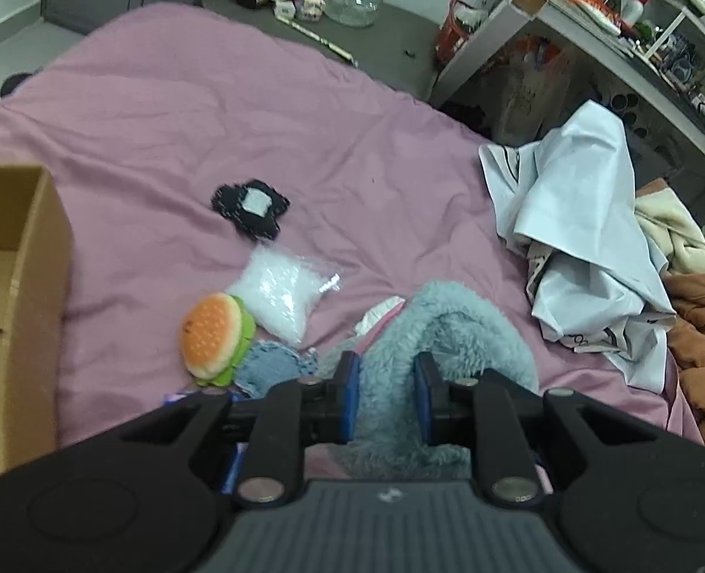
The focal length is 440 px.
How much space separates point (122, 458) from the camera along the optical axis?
0.07 metres

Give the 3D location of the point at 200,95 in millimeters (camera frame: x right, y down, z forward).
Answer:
(-173, -208, 429)

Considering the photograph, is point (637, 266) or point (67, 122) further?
point (637, 266)

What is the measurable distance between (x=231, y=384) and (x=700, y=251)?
24.16 inches

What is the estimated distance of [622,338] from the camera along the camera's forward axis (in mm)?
431

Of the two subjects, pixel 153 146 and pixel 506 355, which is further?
pixel 153 146

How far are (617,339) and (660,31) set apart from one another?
61.7 cm

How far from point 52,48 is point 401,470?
1558mm

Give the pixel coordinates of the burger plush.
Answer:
(216, 338)

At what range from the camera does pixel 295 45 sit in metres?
0.54

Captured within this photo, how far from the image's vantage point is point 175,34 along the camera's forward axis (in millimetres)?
470

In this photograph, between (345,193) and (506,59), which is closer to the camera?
(345,193)

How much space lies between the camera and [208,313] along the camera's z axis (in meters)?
0.28

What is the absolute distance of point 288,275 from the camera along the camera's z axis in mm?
321

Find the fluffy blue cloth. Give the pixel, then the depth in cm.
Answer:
[453,330], 16.2 cm

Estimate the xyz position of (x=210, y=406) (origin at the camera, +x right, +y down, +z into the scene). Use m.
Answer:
(-0.031, 0.027, 0.090)

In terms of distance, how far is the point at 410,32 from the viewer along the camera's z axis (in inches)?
31.91

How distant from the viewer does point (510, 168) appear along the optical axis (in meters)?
0.53

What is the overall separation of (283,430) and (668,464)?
0.07m
